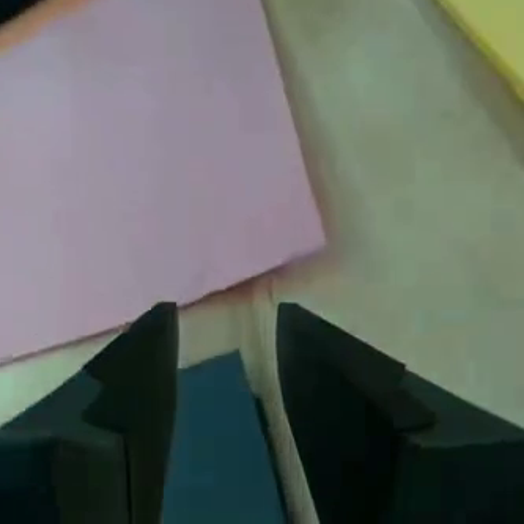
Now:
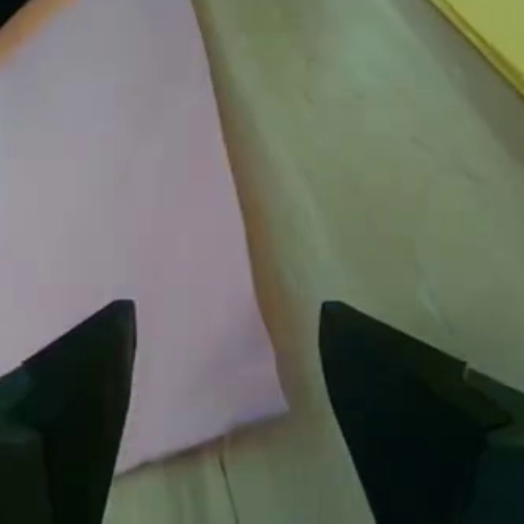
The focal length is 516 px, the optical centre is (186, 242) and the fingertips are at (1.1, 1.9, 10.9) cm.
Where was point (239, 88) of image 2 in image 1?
[293, 50]
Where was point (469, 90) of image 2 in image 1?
[456, 58]
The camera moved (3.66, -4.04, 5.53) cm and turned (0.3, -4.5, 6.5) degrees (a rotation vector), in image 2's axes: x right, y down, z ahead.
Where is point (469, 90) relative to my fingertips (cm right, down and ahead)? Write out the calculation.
Match in image 1: (456, 58)
Lens distortion: small
Corrected for the turn = (456, 58) rotated by (-0.3, 4.5, -6.5) degrees = (485, 20)
Parallax in y = 20 - 90 = -70 px
Pixels from centre = 20 - 242 = -222 px
Depth = (focal length · move down - pixels from centre · move ahead) / parallax = (516 · (-4.04) - (-222) · 5.53) / (-70) = (-2084.64 - (-1227.66)) / (-70) = -856.98 / (-70) = 12.2 cm
Right of the camera = (x - centre x) · depth / focal length = (469 - 186) · 12.2 / 516 = 6.7 cm
Down from the camera = (y - centre y) · depth / focal length = (90 - 242) · 12.2 / 516 = -3.6 cm
Offset = (right, down, depth) - fingertips = (6.7, -3.6, 12.2) - (1.1, 1.9, 10.9) = (5.6, -5.5, 1.3) cm
Between the fingers? no
